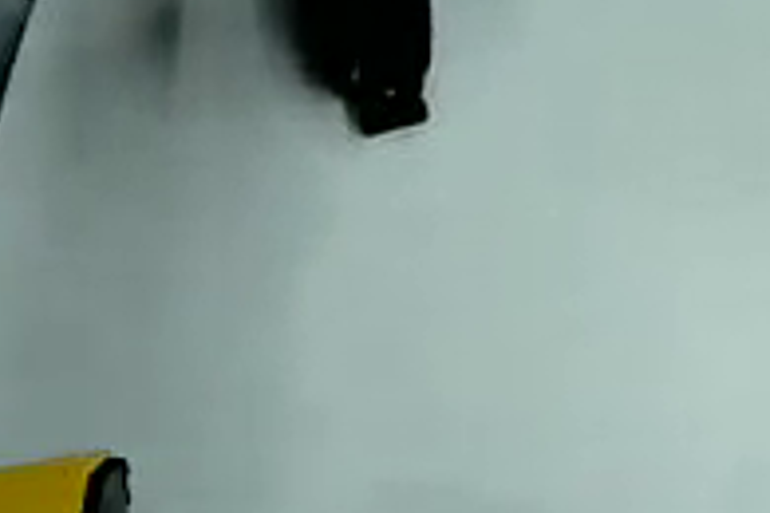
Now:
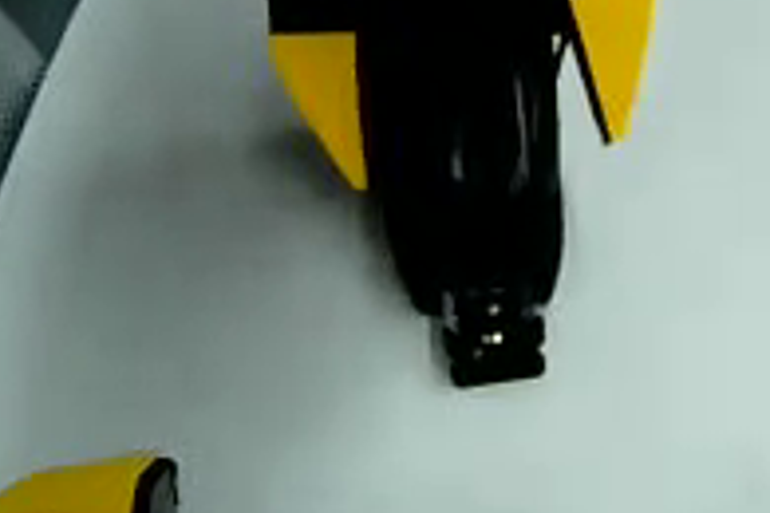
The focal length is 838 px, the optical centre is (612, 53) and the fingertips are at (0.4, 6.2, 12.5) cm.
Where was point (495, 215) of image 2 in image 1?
out of view
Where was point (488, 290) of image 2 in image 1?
[387, 82]
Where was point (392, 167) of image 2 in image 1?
out of view
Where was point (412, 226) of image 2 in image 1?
[328, 16]
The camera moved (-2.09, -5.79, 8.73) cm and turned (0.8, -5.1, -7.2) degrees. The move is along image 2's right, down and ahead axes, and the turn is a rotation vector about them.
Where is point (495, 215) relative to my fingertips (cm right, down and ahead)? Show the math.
Match in image 1: out of view, so can't triangulate
Depth ≈ 18.8 cm
Right of the camera = (x - centre x) · depth / focal length = (495 - 612) · 18.8 / 838 = -2.6 cm
Down from the camera = (y - centre y) · depth / focal length = (215 - 53) · 18.8 / 838 = 3.6 cm
From the fingertips = (right, down, depth) - fingertips = (-2.6, 3.6, 18.8) - (0.4, 6.2, 12.5) = (-3.0, -2.6, 6.3) cm
Between the fingers? no
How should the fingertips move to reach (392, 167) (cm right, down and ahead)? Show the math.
Match in image 1: out of view, so can't triangulate
Depth ≈ 19.0 cm
Right of the camera ≈ -5.1 cm
Down from the camera ≈ 2.7 cm
From the fingertips = (right, down, depth) - fingertips = (-5.1, 2.7, 19.0) - (0.4, 6.2, 12.5) = (-5.5, -3.5, 6.5) cm
Between the fingers? no
